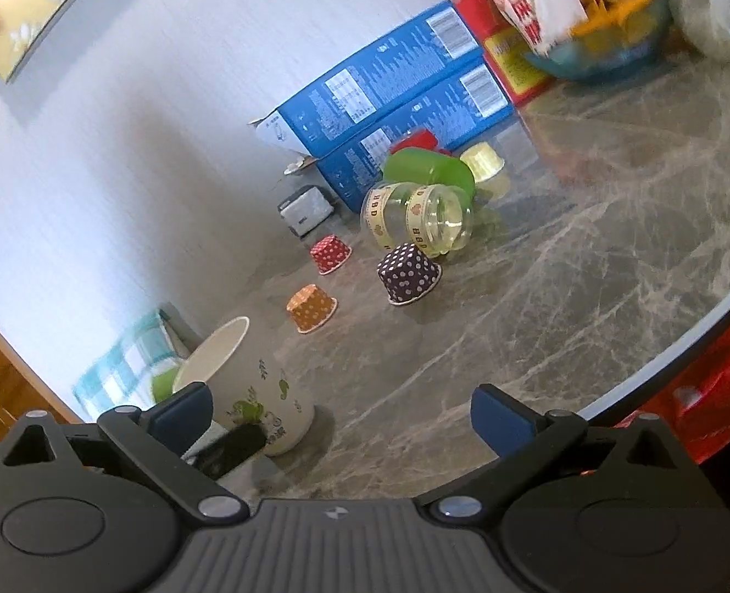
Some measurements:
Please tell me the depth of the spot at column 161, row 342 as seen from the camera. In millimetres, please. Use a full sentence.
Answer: Relative to the camera, the spot at column 161, row 342 sits at a depth of 890 mm.
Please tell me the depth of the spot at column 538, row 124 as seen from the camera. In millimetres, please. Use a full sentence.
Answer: Relative to the camera, the spot at column 538, row 124 sits at a depth of 449 mm.
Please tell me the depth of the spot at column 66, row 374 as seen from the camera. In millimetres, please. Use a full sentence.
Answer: Relative to the camera, the spot at column 66, row 374 sits at a depth of 1048 mm.
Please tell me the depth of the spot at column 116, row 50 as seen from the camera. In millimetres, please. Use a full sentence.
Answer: Relative to the camera, the spot at column 116, row 50 sits at a depth of 686 mm.
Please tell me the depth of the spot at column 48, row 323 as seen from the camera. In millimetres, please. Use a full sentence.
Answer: Relative to the camera, the spot at column 48, row 323 sits at a depth of 970 mm.
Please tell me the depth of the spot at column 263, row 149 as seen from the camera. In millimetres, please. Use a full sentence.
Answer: Relative to the camera, the spot at column 263, row 149 sits at a depth of 821 mm.
